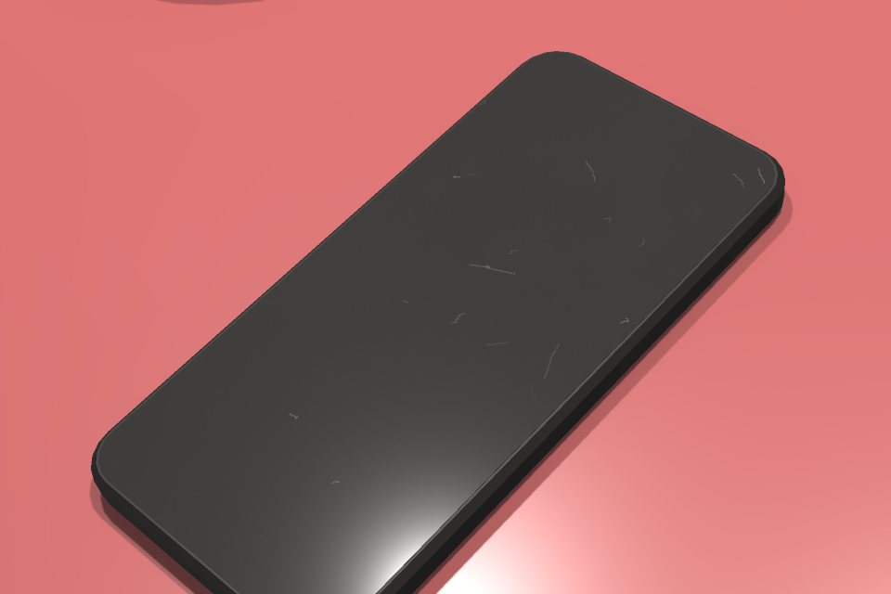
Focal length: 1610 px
Query: how far away is the phone at (438, 339) from the camera in this shot
Result: ~12.5 inches
Query: What's the distance from my viewpoint to the point at (609, 73)?
Result: ~14.0 inches
Query: How far from the point at (609, 73) is the point at (588, 139)?
Result: ~0.8 inches
Query: How far back from the lens is the point at (588, 139)?
Result: ~13.6 inches
Query: What distance is there between the point at (101, 159) and the phone at (438, 339)?
Result: ~4.1 inches
Query: Distance of the point at (432, 254) from the lens?
Result: ~13.0 inches
Query: Relative to the camera, is the point at (258, 391) farther off than the point at (101, 159)?
Result: no
Query: Find the depth of the point at (17, 515).
Result: ~12.4 inches
